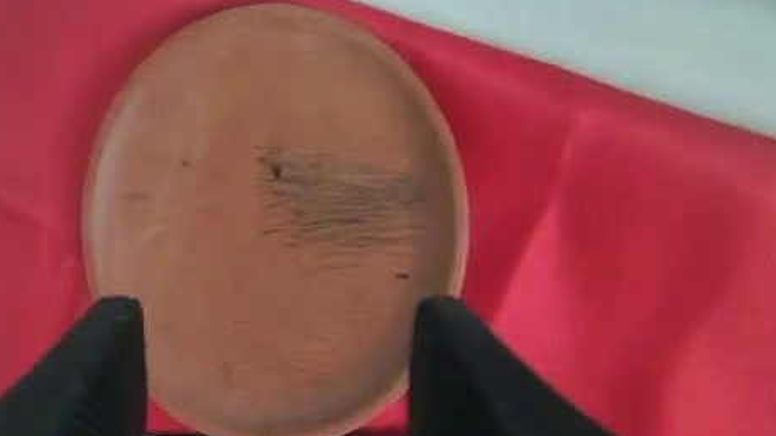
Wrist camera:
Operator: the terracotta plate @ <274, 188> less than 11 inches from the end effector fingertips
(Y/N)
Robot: Y
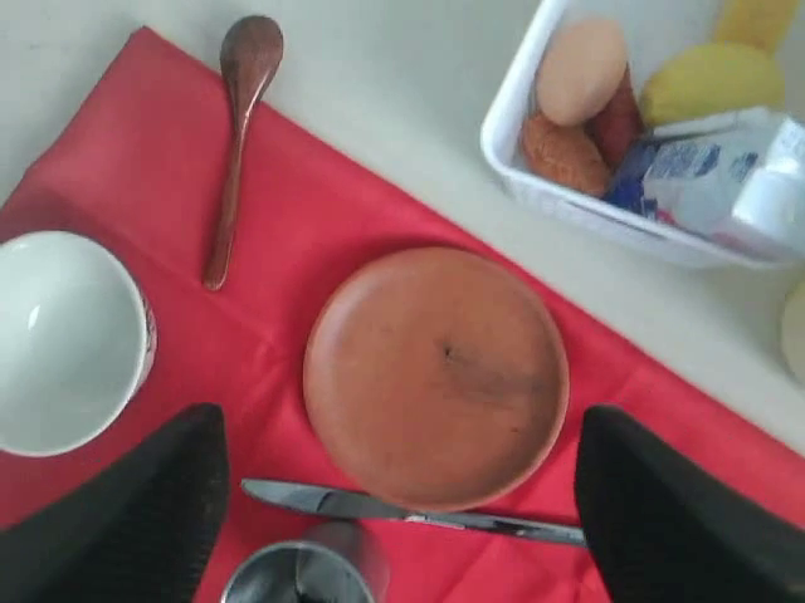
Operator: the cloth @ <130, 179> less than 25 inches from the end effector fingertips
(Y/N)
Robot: Y
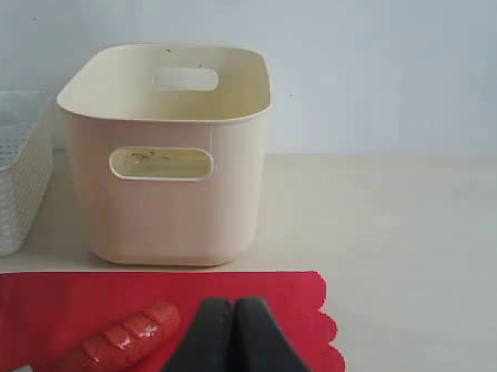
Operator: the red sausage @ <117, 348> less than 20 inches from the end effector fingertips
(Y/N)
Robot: Y
